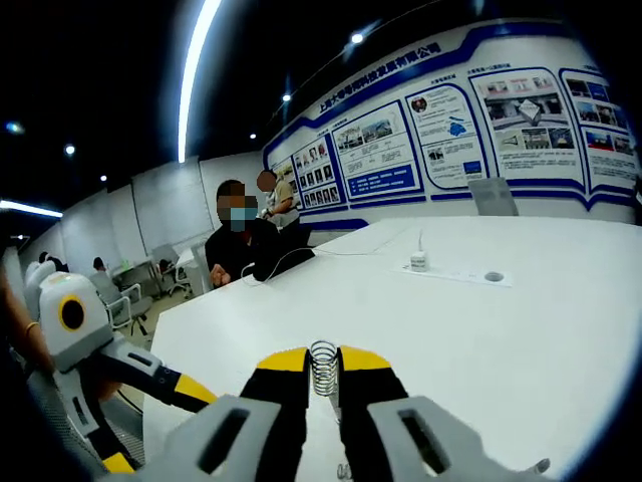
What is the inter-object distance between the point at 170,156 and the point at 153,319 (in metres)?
3.332

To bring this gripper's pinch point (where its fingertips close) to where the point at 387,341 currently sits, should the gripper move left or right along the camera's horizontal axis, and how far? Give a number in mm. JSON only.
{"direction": "right", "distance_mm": 81}

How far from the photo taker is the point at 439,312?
27.8 centimetres

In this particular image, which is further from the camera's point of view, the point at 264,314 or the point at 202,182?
the point at 202,182

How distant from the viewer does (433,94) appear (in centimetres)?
146.7

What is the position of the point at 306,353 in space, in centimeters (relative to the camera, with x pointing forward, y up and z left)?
(9.5, -5.2, 0.9)

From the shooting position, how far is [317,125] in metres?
2.871

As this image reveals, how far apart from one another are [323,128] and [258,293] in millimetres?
2977

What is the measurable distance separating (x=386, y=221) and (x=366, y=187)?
1674mm

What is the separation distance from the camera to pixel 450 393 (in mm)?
145

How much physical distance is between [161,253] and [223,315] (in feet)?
13.903

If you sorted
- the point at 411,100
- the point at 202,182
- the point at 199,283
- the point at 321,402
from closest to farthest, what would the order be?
the point at 321,402 → the point at 411,100 → the point at 199,283 → the point at 202,182

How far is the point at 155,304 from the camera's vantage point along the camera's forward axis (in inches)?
114.58

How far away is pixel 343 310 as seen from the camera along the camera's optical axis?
0.366 metres

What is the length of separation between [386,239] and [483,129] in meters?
1.660

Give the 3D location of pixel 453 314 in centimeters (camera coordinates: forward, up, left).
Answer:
(26.0, -9.9, -19.2)

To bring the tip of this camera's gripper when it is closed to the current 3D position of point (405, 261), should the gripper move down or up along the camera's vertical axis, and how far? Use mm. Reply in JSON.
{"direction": "up", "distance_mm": 28}

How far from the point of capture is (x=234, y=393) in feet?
0.679

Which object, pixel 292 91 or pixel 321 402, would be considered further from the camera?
pixel 292 91

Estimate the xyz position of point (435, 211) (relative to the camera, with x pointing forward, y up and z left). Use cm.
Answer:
(203.1, 39.9, -119.8)

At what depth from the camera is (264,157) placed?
452.8 centimetres

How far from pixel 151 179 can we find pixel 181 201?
89.6 cm

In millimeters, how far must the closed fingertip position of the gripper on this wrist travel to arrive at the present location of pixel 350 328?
197

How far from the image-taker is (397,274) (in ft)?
1.481

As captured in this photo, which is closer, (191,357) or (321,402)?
(321,402)

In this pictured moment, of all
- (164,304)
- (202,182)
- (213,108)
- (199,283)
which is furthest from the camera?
(202,182)

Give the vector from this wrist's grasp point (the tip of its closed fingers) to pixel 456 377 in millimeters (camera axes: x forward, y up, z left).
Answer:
(35, -75, -136)
